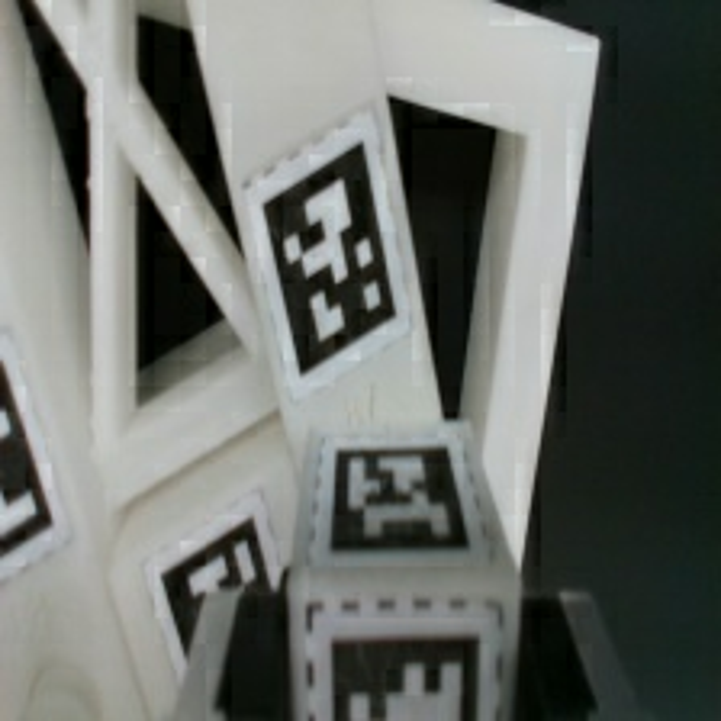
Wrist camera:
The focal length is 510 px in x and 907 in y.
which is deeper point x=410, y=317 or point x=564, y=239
Point x=564, y=239.

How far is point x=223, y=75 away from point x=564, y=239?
12 centimetres.

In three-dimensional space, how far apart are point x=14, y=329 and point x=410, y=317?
8 centimetres.

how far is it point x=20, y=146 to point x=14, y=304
2 centimetres.

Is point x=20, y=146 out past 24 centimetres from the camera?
Nope.

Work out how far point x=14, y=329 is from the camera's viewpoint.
10 centimetres.

